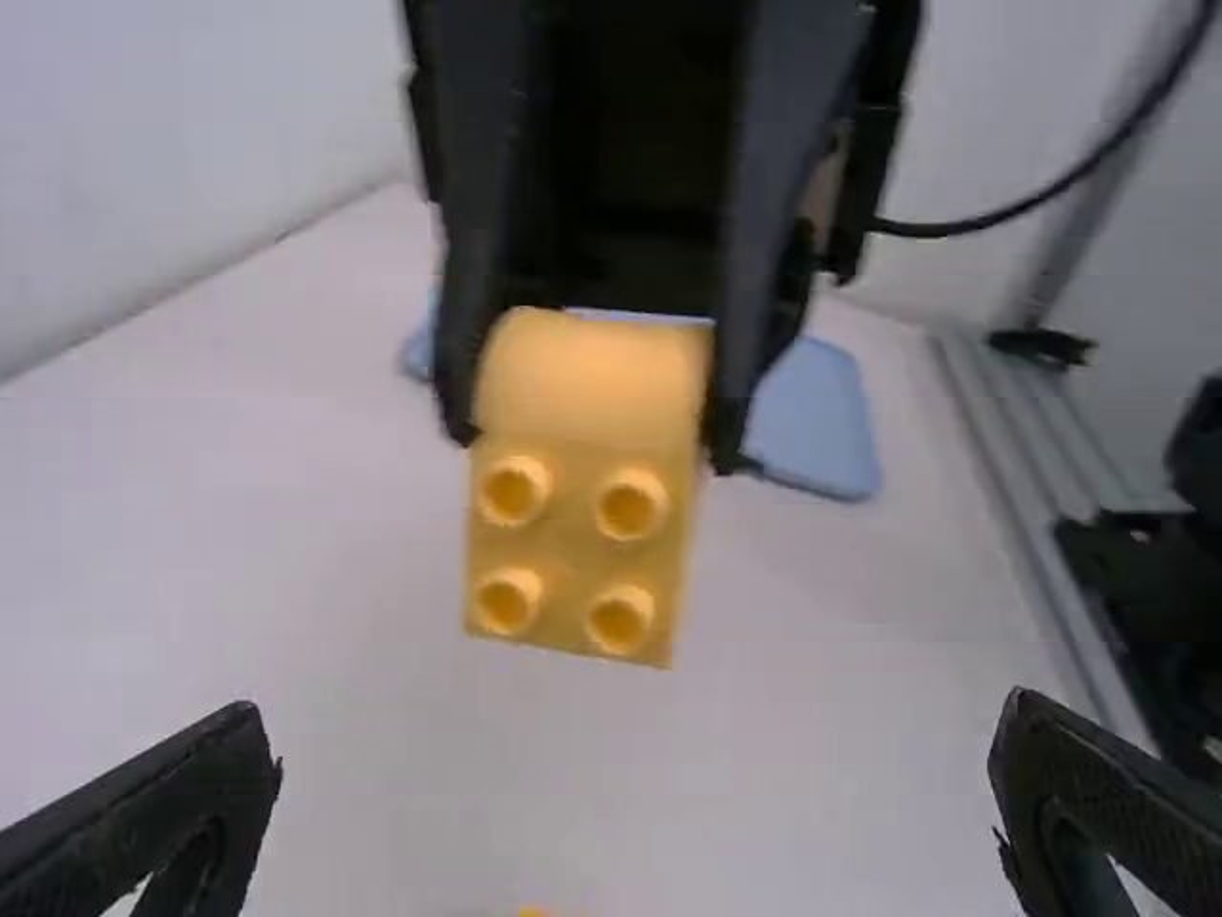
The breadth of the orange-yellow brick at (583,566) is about 3.1 centimeters.
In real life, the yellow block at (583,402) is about 4.6 centimeters long.
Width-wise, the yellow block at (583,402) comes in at 3.1 centimeters.
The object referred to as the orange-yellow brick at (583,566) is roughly 4.6 centimeters long.
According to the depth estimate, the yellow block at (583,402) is 9.9 centimeters from the camera.
